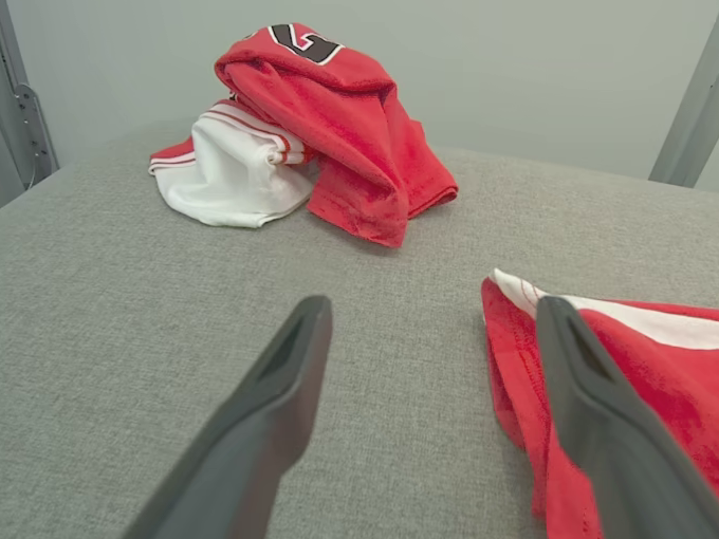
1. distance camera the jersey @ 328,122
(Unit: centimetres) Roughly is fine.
Approx. 33 centimetres
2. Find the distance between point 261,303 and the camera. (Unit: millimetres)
Approx. 275 millimetres
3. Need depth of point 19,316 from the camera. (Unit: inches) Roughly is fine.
Approx. 11 inches
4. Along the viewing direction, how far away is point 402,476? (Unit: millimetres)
Approx. 203 millimetres
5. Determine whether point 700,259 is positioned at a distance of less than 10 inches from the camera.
No
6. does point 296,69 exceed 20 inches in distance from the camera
No
